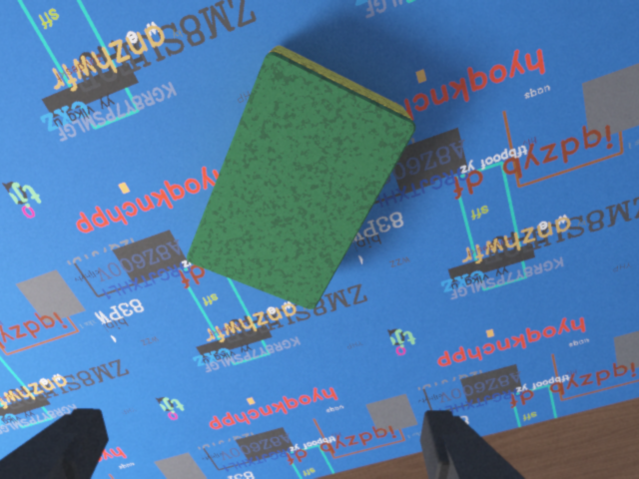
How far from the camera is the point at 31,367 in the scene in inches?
12.37

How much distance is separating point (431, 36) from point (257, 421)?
0.875 ft

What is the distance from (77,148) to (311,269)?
13.6 centimetres

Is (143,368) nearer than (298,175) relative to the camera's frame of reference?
No

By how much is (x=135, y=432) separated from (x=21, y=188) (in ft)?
0.612

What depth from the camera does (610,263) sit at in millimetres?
275

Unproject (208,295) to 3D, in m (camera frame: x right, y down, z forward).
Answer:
(-0.067, 0.034, 0.288)

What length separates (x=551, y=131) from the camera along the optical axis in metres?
0.241

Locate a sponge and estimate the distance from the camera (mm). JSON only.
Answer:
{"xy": [299, 179], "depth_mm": 217}

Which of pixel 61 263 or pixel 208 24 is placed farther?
pixel 61 263

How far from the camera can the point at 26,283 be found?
0.285 m

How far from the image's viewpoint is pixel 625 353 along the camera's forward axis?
1.000 ft

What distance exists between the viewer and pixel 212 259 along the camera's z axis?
23.6cm

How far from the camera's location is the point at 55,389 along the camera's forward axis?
32.3 centimetres

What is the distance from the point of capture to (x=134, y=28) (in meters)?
0.222

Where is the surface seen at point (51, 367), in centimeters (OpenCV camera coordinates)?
(-17.5, 8.4, 31.4)

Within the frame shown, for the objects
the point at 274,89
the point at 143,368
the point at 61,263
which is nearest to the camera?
the point at 274,89

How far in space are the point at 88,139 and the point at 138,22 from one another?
2.55 inches
